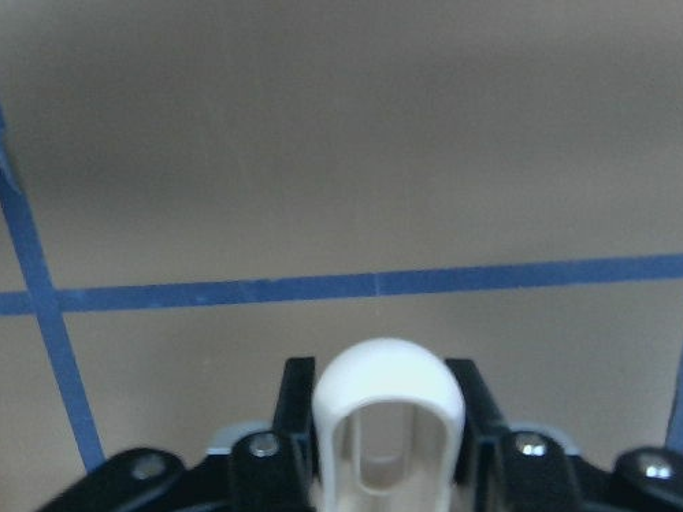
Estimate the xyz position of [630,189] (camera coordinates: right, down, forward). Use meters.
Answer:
(0.096, -0.022, 0.212)

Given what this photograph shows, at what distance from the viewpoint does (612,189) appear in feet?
0.697

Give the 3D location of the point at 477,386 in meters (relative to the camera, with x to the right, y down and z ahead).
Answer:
(0.029, 0.028, 0.137)

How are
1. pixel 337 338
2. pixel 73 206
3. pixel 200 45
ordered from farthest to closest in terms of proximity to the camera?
pixel 337 338 → pixel 73 206 → pixel 200 45

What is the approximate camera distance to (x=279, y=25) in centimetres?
19.3

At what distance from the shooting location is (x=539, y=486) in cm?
9.4

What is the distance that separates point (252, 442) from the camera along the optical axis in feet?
0.349

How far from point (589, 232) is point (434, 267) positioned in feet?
0.177

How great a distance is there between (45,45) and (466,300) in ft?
0.535

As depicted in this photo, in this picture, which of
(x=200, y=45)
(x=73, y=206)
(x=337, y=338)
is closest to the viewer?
(x=200, y=45)

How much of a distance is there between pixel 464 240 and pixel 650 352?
84 millimetres

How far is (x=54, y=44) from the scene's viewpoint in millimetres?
195

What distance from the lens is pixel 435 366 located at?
0.134m

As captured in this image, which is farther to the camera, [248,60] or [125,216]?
[125,216]

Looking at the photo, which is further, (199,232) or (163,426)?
(163,426)

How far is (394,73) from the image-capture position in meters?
0.198

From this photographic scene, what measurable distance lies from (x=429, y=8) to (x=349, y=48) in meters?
0.026

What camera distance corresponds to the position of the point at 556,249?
0.221 metres

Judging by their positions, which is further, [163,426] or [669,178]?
[163,426]

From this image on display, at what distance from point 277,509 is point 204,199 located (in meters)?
0.143

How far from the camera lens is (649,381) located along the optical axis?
24.1 cm

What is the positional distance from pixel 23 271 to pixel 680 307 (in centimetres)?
23.7

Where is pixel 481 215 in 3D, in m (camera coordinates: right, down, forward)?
(0.048, -0.014, 0.216)
